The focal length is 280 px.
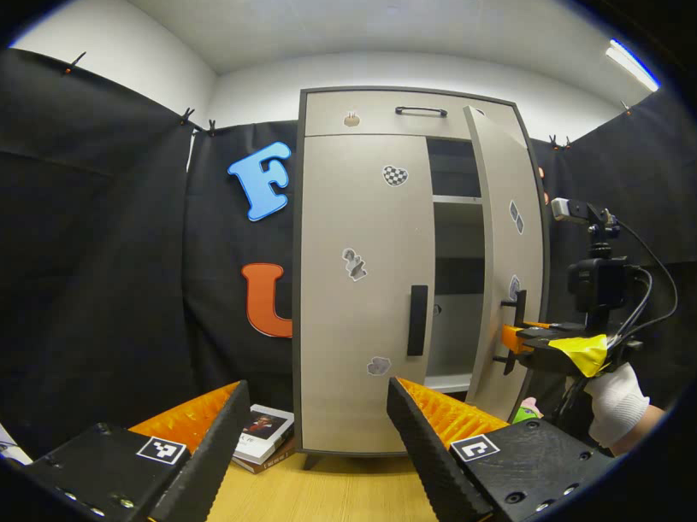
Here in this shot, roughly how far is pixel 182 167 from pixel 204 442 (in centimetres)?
107.1

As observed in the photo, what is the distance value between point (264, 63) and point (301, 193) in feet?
5.298

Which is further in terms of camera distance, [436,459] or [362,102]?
[362,102]

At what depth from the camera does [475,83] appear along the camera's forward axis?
46.75 inches

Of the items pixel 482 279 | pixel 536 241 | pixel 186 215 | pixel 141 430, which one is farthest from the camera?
pixel 186 215

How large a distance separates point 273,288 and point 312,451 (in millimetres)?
631

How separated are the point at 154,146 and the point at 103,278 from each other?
539 mm

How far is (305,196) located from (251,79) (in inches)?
58.98

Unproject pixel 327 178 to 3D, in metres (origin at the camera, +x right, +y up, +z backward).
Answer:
(-0.037, 0.172, -0.482)

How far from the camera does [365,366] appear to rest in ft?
1.566

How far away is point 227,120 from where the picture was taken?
1271mm

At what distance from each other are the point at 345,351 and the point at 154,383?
28.86 inches

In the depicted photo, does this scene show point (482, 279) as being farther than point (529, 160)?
Yes

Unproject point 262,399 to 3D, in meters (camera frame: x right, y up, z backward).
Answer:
(-0.331, -0.633, -0.928)

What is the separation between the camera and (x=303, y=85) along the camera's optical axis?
4.128 ft

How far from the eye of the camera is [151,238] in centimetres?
73.1

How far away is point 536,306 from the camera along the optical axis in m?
0.456

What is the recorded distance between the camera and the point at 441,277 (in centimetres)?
74.6

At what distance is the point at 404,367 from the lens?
47.5 cm

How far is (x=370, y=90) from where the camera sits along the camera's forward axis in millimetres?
492

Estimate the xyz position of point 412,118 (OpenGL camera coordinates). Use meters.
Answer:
(0.139, 0.333, -0.485)

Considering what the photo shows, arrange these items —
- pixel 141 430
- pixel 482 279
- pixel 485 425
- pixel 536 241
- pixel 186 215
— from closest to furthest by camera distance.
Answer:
pixel 141 430 < pixel 485 425 < pixel 536 241 < pixel 482 279 < pixel 186 215

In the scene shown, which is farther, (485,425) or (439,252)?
(439,252)
